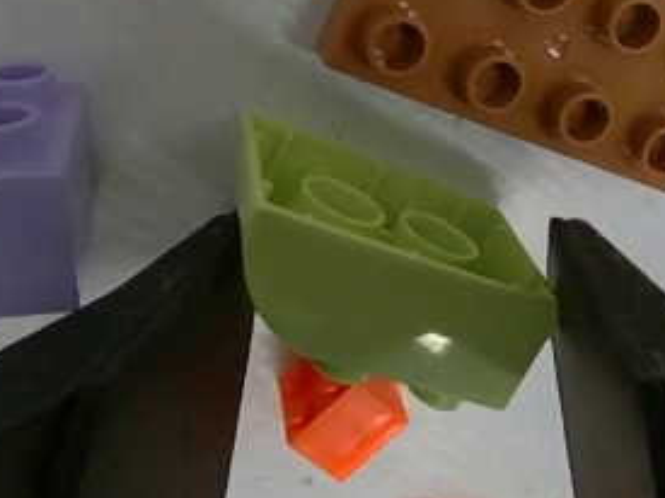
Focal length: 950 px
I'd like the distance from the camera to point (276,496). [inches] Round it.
7 inches

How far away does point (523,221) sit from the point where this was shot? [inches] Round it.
6 inches

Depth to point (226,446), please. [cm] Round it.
14 centimeters

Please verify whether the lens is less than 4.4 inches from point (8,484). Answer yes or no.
yes

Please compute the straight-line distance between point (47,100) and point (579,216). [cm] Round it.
9 centimeters

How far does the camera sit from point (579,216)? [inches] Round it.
6 inches

